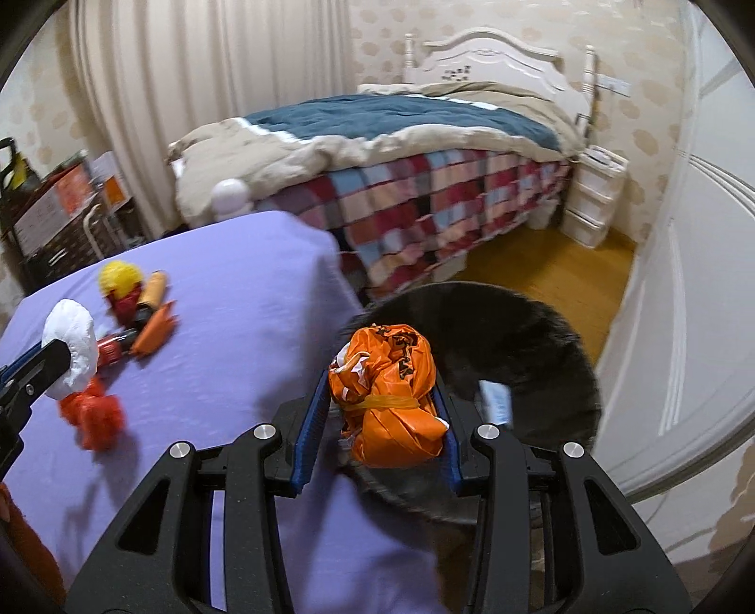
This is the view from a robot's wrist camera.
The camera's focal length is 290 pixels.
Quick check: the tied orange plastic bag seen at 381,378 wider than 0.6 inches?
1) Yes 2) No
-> 1)
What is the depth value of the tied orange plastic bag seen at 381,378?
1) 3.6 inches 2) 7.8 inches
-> 1)
